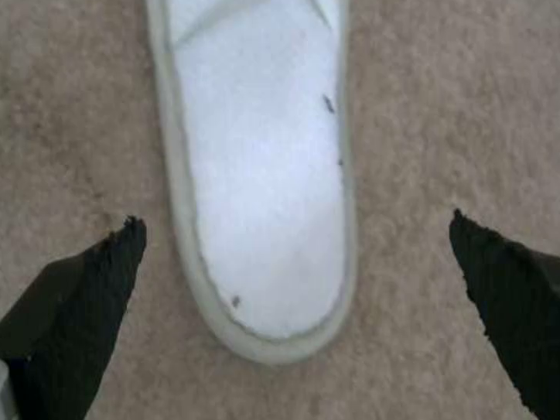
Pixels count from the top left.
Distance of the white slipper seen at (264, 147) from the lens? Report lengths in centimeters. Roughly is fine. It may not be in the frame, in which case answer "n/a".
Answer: 18
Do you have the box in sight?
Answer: No
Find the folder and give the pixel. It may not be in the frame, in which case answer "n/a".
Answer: n/a
